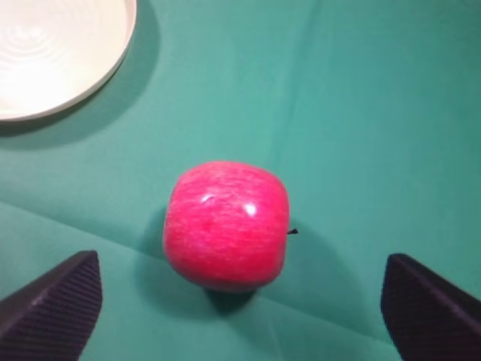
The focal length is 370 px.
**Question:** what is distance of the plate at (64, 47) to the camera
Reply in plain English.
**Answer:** The camera is 29.7 centimeters from the plate at (64, 47).

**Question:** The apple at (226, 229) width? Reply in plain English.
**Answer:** 6.5 centimeters, roughly.

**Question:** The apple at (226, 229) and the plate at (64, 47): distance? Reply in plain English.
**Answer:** approx 21.6 centimeters

